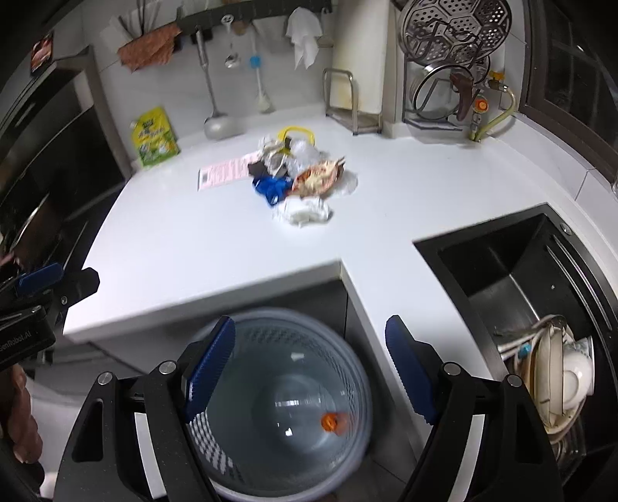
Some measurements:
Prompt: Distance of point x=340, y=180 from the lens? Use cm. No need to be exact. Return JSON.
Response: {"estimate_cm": 37}

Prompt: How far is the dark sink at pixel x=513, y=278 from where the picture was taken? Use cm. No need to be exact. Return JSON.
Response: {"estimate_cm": 43}

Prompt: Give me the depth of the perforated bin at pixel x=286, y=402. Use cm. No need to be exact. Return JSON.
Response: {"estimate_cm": 46}

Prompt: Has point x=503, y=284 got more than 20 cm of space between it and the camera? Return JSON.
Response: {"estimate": true}

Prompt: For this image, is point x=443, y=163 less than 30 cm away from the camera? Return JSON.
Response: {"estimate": false}

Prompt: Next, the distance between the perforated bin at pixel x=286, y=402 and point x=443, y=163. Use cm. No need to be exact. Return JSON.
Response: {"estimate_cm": 62}

